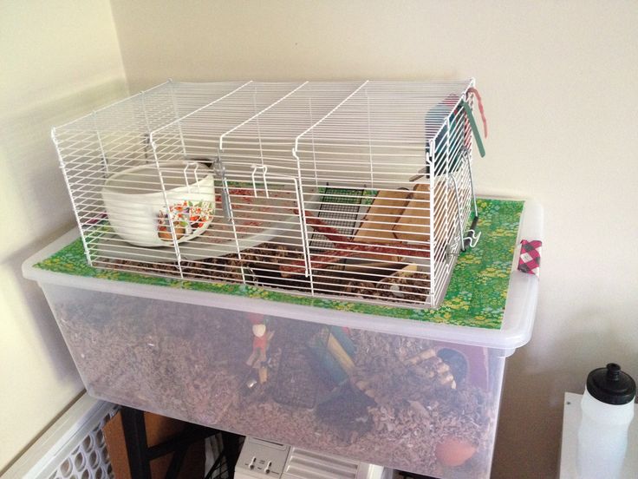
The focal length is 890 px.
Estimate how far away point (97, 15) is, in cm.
179.2
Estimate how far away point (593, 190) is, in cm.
162.1
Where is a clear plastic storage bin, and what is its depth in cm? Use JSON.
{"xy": [297, 364], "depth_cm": 149.6}
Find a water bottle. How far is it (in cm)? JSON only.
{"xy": [605, 423], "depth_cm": 154.6}
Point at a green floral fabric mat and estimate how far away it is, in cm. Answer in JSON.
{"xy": [458, 303], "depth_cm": 140.3}
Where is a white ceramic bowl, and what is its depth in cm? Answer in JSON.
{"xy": [150, 202], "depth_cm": 149.5}
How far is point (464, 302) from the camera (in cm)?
140.6
